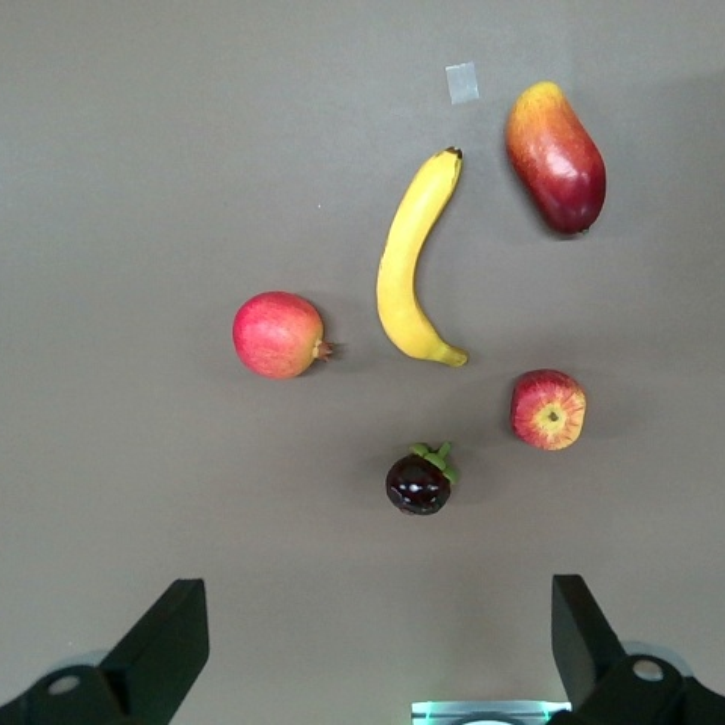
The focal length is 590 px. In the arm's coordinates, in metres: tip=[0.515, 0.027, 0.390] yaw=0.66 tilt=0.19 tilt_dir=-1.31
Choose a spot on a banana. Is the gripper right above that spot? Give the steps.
Banana: pixel (407, 325)
Going straight down, the gripper lands at: (440, 323)
Offset right in the image ≈ -0.028 m
Offset up in the image ≈ 0.005 m
Image right, in the arm's axes = (cos(yaw), sin(yaw)) = (cos(0.66), sin(0.66)) = (0.790, 0.613)
Image up, in the arm's axes = (-sin(yaw), cos(yaw)) = (-0.613, 0.790)
Move = offset right × image right + offset up × image up = -0.028 × (0.790, 0.613) + 0.005 × (-0.613, 0.790) = (-0.025, -0.013) m
Goal = tip + move = (0.515, 0.027) + (-0.025, -0.013) = (0.490, 0.014) m
Distance to move = √((-0.025)² + (-0.013)²) = 0.028 m
Lined up (within 0.02 m)? 0.028 ≥ 0.02, so no
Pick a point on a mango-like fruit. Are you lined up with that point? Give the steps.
Mango-like fruit: pixel (555, 154)
Going straight down, the gripper lands at: (440, 323)
Offset right in the image ≈ 0.094 m
Offset up in the image ≈ 0.142 m
Image right, in the arm's axes = (cos(yaw), sin(yaw)) = (cos(0.66), sin(0.66)) = (0.790, 0.613)
Image up, in the arm's axes = (-sin(yaw), cos(yaw)) = (-0.613, 0.790)
Move = offset right × image right + offset up × image up = 0.094 × (0.790, 0.613) + 0.142 × (-0.613, 0.790) = (-0.013, 0.170) m
Goal = tip + move = (0.515, 0.027) + (-0.013, 0.170) = (0.502, 0.197) m
Distance to move = √((-0.013)² + 0.170²) = 0.170 m
Lined up (within 0.02 m)? 0.170 ≥ 0.02, so no
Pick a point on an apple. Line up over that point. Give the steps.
Apple: pixel (547, 408)
Going straight down, the gripper lands at: (440, 323)
Offset right in the image ≈ 0.093 m
Offset up in the image ≈ -0.062 m
Image right, in the arm's axes = (cos(yaw), sin(yaw)) = (cos(0.66), sin(0.66)) = (0.790, 0.613)
Image up, in the arm's axes = (-sin(yaw), cos(yaw)) = (-0.613, 0.790)
Move = offset right × image right + offset up × image up = 0.093 × (0.790, 0.613) + (-0.062) × (-0.613, 0.790) = (0.111, 0.008) m
Goal = tip + move = (0.515, 0.027) + (0.111, 0.008) = (0.626, 0.035) m
Distance to move = √(0.111² + 0.008²) = 0.111 m
Lined up before moving (within 0.02 m)? 0.111 ≥ 0.02, so no
